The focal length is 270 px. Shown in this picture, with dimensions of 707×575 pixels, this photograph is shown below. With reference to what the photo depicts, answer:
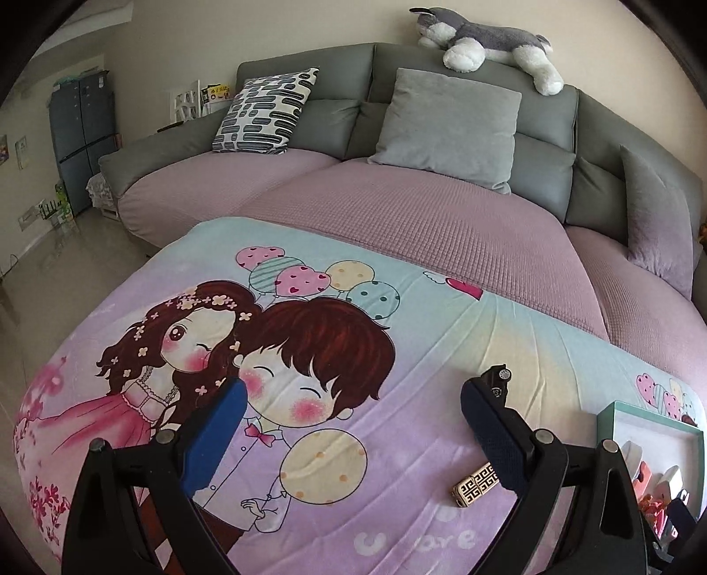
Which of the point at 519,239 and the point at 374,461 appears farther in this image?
the point at 519,239

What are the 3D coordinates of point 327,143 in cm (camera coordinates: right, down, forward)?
(-9.1, -59.2, 87.5)

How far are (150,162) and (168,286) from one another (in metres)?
1.04

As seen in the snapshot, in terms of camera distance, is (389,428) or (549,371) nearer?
(389,428)

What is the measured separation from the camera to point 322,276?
0.33 metres

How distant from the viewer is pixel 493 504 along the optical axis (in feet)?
0.49

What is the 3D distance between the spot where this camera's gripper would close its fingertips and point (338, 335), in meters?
0.13

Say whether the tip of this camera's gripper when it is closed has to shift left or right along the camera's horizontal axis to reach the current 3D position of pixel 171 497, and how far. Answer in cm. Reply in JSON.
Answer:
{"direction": "left", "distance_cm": 4.4}

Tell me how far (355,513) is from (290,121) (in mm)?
1064

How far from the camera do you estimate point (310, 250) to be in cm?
37.1

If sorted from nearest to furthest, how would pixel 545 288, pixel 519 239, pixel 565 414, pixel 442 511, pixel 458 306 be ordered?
pixel 442 511, pixel 565 414, pixel 458 306, pixel 545 288, pixel 519 239

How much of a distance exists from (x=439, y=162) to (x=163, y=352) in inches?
28.45

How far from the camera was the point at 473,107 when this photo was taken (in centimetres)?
56.3

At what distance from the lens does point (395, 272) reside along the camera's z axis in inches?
13.54

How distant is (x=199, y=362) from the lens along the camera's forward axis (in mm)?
230

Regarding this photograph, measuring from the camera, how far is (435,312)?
0.956 ft

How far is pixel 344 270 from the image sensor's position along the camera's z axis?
33.8cm

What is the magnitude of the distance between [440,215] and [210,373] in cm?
45.5

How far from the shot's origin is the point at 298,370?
23.3cm

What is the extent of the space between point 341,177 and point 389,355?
506 mm

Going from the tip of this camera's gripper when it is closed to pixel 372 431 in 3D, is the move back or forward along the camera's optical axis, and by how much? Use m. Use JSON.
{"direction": "forward", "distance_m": 0.068}

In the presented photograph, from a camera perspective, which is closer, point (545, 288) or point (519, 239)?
point (545, 288)

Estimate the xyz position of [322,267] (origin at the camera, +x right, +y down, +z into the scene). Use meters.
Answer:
(-0.037, -0.047, 0.339)

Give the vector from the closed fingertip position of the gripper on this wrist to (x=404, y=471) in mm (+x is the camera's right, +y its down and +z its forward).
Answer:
(39, 91, 45)

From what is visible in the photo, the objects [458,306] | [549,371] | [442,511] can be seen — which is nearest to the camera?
[442,511]

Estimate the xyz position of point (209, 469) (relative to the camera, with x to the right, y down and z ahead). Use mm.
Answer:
(-47, 54, 69)

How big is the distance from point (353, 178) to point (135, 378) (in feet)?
1.94
